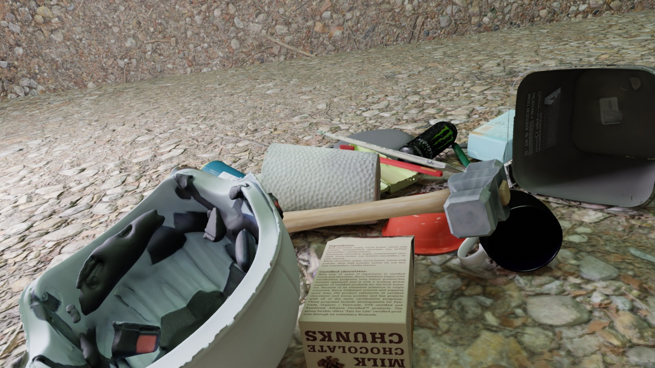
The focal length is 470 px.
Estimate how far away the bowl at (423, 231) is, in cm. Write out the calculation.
Opposite edges: (382, 230), (463, 240)
True size ≈ 11.4 cm
Size in pixels = √((463 - 382)² + (240 - 230)²) = 82 px
Depth = focal length · true size / size in pixels = 470 · 11.4 / 82 = 65.3 cm
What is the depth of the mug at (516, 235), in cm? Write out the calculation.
Opposite edges: (545, 204), (503, 268)
True size ≈ 9.4 cm
Size in pixels = √((545 - 503)² + (268 - 204)²) = 77 px
Depth = focal length · true size / size in pixels = 470 · 9.4 / 77 = 57.4 cm
